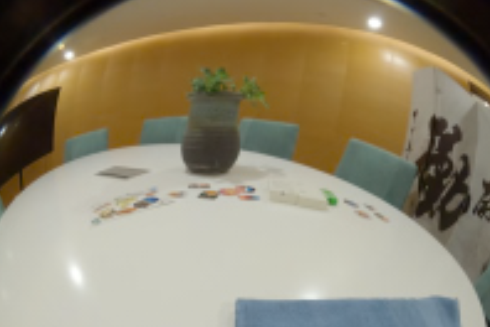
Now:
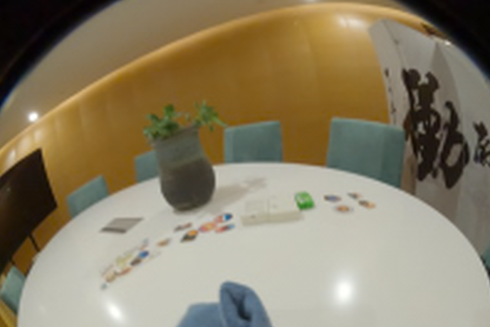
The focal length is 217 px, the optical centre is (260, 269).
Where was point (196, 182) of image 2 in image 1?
[224, 147]
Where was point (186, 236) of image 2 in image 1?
[204, 194]
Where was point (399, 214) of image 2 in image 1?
[409, 233]
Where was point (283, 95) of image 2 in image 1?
[304, 105]
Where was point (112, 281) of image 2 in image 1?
[108, 217]
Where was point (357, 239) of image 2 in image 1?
[379, 241]
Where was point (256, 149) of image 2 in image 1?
[268, 145]
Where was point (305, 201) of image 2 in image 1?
[330, 197]
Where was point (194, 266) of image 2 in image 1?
[217, 221]
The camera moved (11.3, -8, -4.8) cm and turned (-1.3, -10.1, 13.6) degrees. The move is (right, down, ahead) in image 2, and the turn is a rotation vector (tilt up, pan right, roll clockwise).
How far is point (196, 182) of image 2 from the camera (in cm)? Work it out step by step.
In image 1: (224, 147)
Lens distortion: too large to triangulate
Depth ≈ 64.5 cm
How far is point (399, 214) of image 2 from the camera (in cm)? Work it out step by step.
In image 1: (409, 233)
Lens distortion: too large to triangulate
Depth ≈ 49.3 cm
